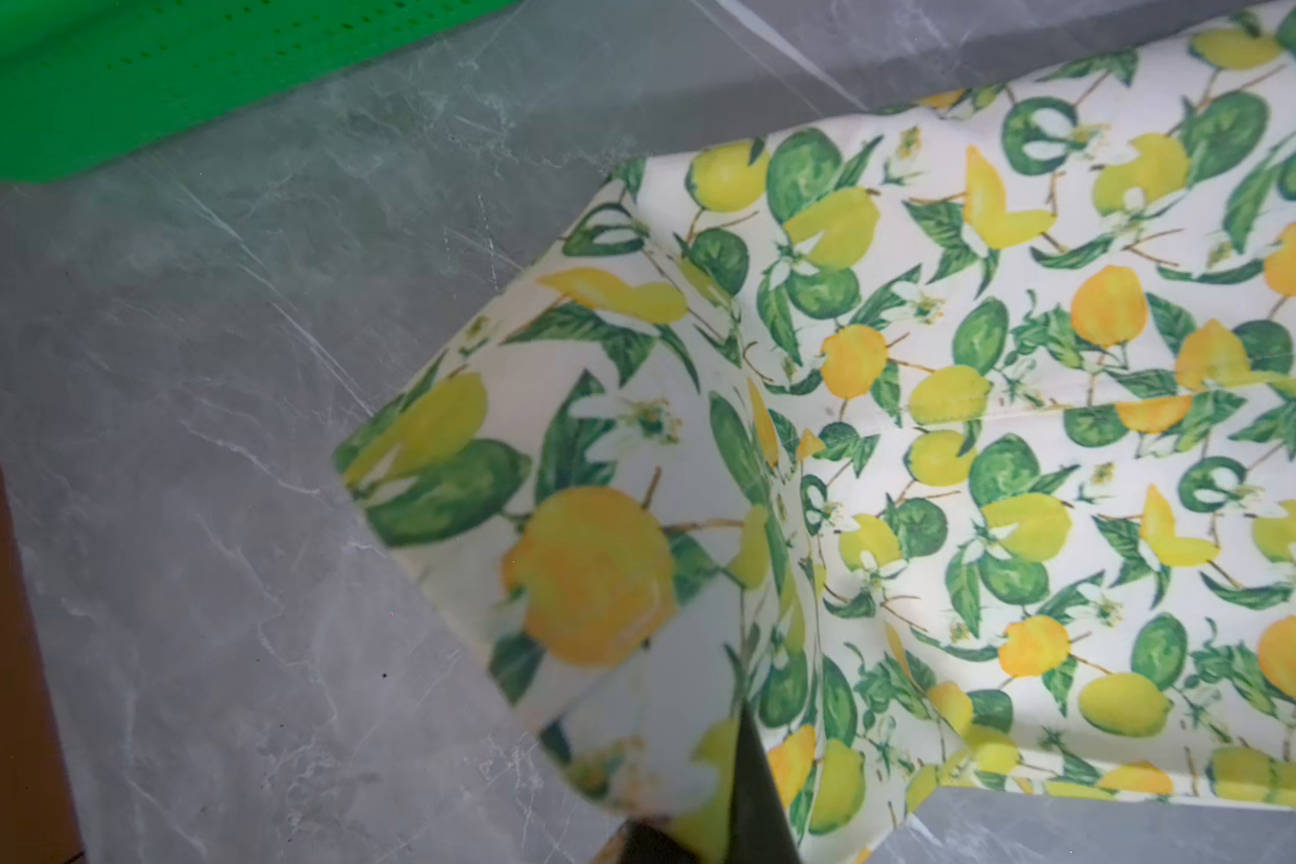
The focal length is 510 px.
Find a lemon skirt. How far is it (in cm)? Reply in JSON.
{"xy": [949, 432], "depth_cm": 17.0}
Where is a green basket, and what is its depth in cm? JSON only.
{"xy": [116, 62], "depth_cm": 18.7}
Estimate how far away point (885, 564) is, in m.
0.18
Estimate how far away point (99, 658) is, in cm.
28.2
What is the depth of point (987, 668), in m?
0.18
